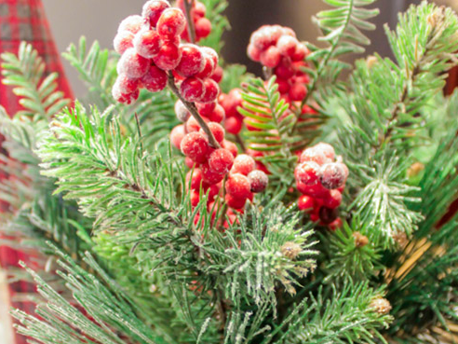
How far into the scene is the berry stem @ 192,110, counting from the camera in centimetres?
53.6
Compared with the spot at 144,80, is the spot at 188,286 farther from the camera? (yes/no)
yes
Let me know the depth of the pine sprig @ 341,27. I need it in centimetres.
63.5
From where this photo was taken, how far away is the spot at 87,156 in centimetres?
52.8
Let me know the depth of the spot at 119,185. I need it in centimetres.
53.9
